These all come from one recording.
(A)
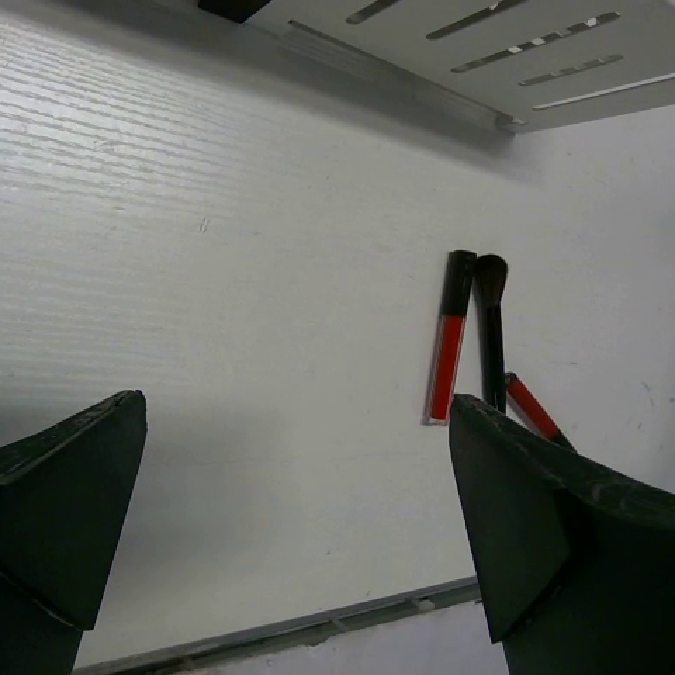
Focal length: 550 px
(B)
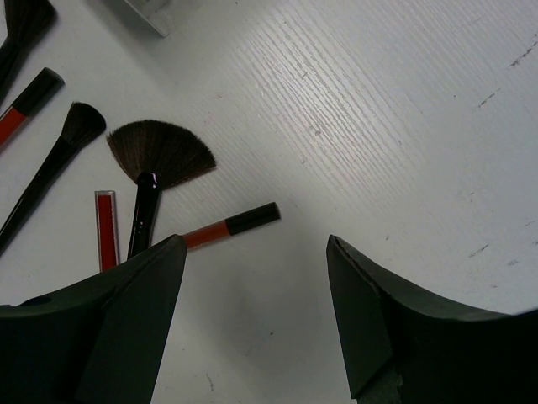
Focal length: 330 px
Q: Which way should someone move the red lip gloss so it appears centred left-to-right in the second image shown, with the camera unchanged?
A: Right.
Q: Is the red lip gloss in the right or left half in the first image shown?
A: Right.
